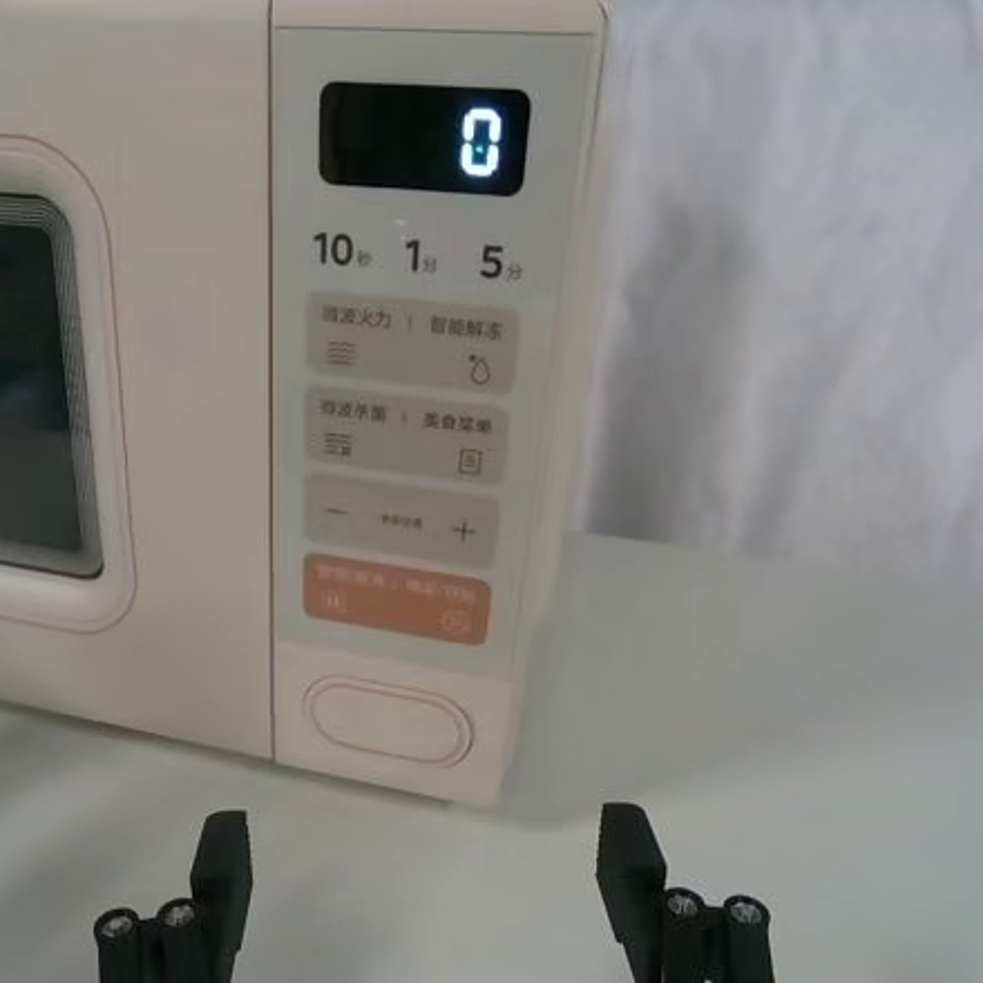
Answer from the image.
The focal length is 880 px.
What's the overall length of the orange key at (398, 599)? Answer in mm. Digits only. 58
I want to know how far the orange key at (398, 599) is from the camera. Answer in mm. Digits only. 271
